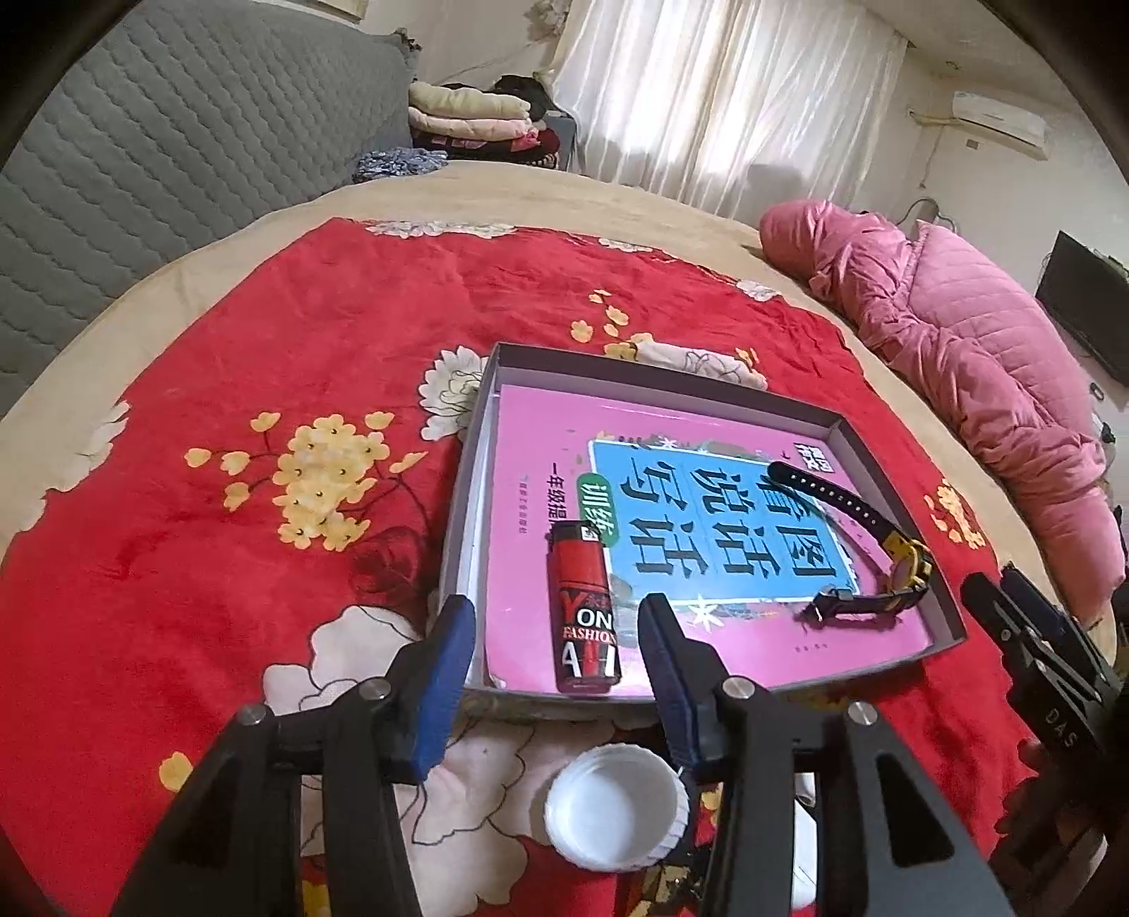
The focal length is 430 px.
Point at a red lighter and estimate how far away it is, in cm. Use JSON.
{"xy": [586, 664], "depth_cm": 15.8}
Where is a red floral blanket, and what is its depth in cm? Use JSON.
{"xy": [240, 539], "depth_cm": 17.1}
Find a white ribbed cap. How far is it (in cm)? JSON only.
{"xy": [617, 810], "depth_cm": 12.3}
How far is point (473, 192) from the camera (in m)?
0.782
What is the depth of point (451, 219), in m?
0.581
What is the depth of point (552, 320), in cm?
35.2
